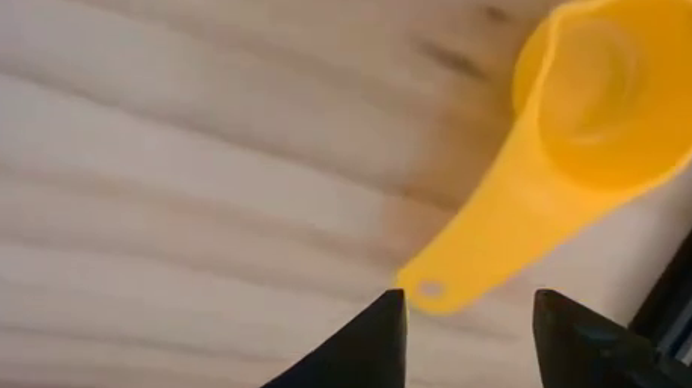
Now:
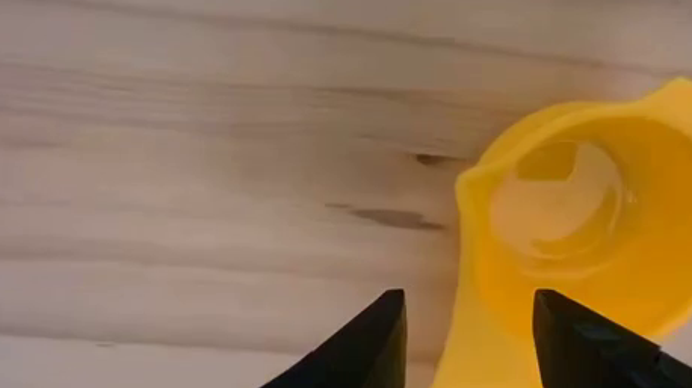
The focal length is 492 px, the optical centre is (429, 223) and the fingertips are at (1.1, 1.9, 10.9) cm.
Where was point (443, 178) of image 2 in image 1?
[503, 34]
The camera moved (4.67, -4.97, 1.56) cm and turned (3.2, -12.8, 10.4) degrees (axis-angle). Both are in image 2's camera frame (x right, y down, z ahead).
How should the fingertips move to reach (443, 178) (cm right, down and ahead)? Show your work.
In image 1: (503, 34)
Lens distortion: small
Corrected for the turn = (503, 34) rotated by (-3.2, 12.8, -10.4) degrees = (583, 35)
Shift in y = 35 − 178 = -143 px
Pixels from centre = 35 − 223 = -188 px
Depth = (focal length × move down − pixels from centre × move ahead) / shift = (492 × (-4.97) − (-188) × 1.56) / (-143) = (-2445.24 − (-293.28)) / (-143) = -2151.96 / (-143) = 15.0 cm
Right of the camera = (x − centre x) × depth / focal length = (443 − 429) × 15.0 / 492 = 0.4 cm
Down from the camera = (y − centre y) × depth / focal length = (178 − 223) × 15.0 / 492 = -1.4 cm
Offset = (right, down, depth) − fingertips = (0.4, -1.4, 15.0) − (1.1, 1.9, 10.9) = (-0.7, -3.3, 4.1) cm
Between the fingers? no
